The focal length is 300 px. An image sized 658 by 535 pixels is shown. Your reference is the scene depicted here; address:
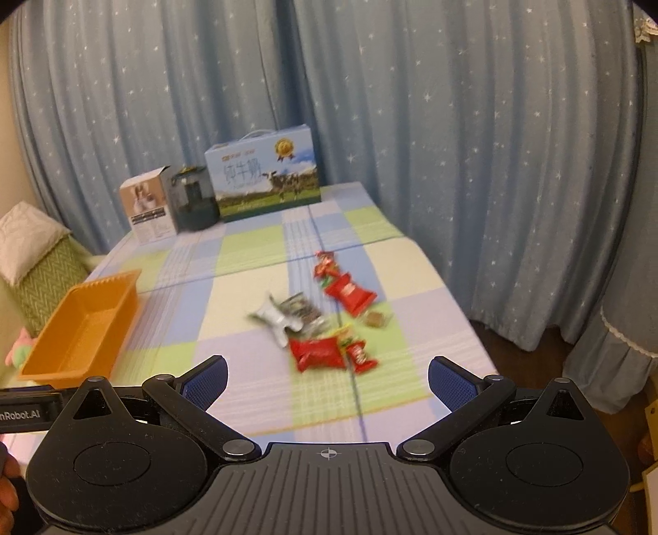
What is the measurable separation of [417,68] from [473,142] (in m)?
0.30

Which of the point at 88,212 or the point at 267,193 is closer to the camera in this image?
the point at 267,193

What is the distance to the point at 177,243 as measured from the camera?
2.428 feet

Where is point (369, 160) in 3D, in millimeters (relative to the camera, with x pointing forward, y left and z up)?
(919, -131, 394)

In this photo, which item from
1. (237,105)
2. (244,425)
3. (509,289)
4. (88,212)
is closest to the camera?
(244,425)

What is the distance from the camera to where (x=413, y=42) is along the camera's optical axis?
654 mm

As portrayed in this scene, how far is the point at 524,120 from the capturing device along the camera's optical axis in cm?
74.6

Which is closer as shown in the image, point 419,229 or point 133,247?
point 133,247

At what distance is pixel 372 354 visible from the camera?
0.38 metres

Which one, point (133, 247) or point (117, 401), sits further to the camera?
point (133, 247)

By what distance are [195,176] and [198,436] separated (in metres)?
0.80

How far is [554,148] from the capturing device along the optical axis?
72.7 cm

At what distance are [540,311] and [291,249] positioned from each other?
3.439 feet

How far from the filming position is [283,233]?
684mm

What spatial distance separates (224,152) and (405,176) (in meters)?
0.57

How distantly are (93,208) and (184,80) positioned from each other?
833 mm

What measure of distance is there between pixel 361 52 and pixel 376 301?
745 millimetres

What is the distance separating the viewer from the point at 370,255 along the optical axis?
1.852ft

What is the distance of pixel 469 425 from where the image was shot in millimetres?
62

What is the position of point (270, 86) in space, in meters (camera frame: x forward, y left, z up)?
(0.754, 0.169, 0.578)

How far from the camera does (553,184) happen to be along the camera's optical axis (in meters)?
0.79

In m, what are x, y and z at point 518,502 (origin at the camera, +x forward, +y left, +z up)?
(0.036, -0.033, -0.038)

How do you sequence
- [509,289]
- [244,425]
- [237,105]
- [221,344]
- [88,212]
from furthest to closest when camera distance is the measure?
[88,212], [509,289], [237,105], [221,344], [244,425]
